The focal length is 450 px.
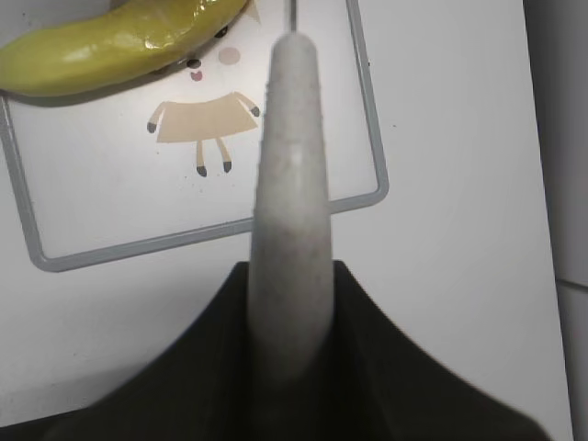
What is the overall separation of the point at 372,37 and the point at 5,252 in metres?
0.260

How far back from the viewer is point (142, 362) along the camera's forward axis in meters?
0.283

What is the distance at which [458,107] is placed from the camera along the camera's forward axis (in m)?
0.305

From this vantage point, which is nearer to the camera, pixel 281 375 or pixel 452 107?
pixel 281 375

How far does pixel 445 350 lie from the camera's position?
316mm

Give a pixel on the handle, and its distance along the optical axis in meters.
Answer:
(289, 211), 0.088 meters

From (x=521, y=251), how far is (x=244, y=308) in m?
0.283

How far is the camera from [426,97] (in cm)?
30.1

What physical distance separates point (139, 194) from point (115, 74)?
0.070m

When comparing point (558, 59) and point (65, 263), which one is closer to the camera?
point (65, 263)

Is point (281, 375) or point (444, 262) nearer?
point (281, 375)

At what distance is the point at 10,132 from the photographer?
259 mm

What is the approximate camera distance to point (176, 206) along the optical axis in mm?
276

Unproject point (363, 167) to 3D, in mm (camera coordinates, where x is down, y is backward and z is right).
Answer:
(-23, -294, 44)

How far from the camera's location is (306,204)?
0.089 metres

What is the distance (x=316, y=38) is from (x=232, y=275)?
0.705 feet

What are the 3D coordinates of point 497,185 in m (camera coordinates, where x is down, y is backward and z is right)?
(-0.013, -0.314, 0.139)

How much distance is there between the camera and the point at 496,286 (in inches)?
12.57
